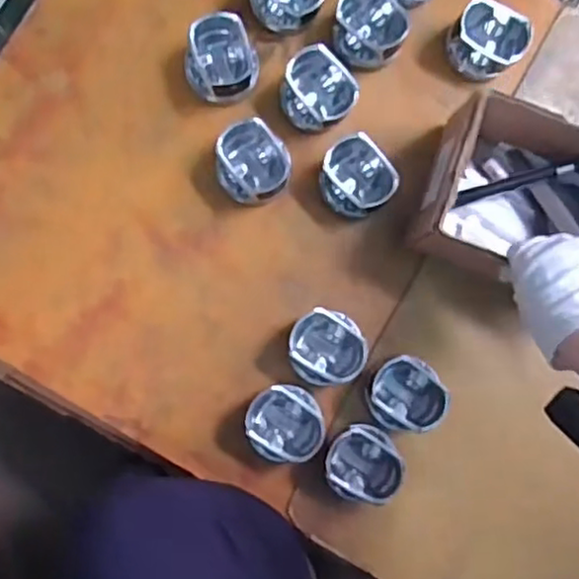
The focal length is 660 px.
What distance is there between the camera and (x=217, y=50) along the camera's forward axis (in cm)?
67.2

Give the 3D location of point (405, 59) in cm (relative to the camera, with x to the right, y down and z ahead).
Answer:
(12.3, -24.4, 71.4)

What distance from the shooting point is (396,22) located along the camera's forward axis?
677 millimetres

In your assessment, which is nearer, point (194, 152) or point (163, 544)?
point (163, 544)

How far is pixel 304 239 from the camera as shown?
68.7 cm

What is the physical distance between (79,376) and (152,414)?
0.271 feet

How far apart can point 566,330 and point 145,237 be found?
1.337 ft

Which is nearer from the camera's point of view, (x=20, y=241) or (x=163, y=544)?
(x=163, y=544)

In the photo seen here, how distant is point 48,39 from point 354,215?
0.359m

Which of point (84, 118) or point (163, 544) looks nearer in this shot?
point (163, 544)

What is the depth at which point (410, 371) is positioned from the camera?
0.654 meters

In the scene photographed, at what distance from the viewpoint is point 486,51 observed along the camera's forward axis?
68.9 centimetres

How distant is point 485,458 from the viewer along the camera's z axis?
27.59 inches

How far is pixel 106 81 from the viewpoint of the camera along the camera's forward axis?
68.0cm

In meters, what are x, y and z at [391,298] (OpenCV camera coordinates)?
(0.105, 0.010, 0.688)

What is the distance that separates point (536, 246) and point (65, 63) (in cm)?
48.9

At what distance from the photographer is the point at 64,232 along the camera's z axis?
67.4cm

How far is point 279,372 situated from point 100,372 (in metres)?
0.181

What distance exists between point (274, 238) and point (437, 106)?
22.6cm

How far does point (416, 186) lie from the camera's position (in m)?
0.693

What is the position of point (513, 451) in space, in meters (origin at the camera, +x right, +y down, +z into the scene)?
(0.235, 0.170, 0.701)
